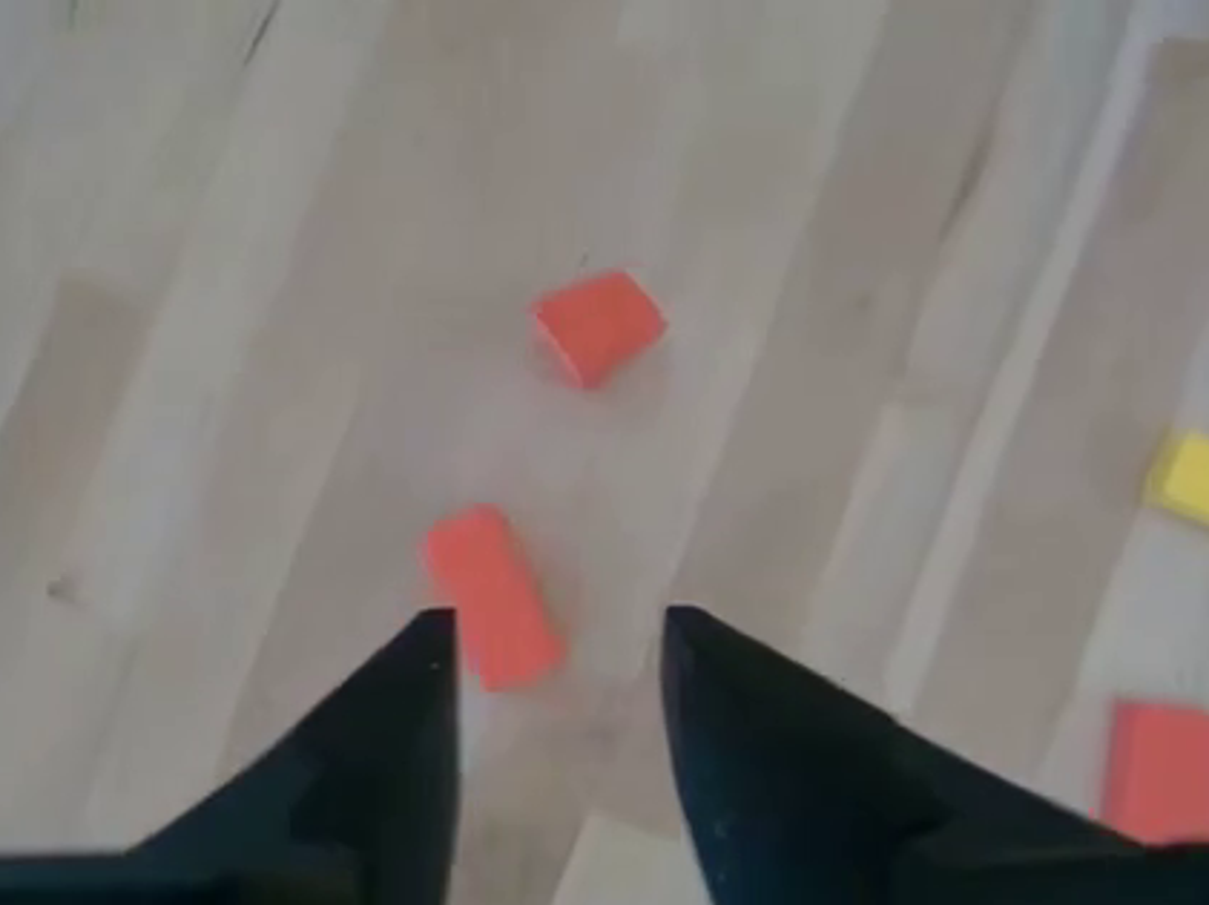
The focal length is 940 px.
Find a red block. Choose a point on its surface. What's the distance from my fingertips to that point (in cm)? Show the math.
Where the fingertips would meet: at (560, 666), depth ≈ 10.9 cm
Red block: at (495, 601), depth ≈ 33.2 cm
Ahead = object depth - fingertip depth = 33.2 - 10.9 = 22.3 cm
Right of the fingertips ≈ -0.1 cm
Down from the fingertips ≈ 1.5 cm
Straight-line distance = sqrt(ahead^2 + right^2 + down^2) = sqrt(22.3^2 + (-0.1)^2 + 1.5^2) = 22.4 cm
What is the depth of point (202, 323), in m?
0.389
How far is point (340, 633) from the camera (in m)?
0.368
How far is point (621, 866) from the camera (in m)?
0.343
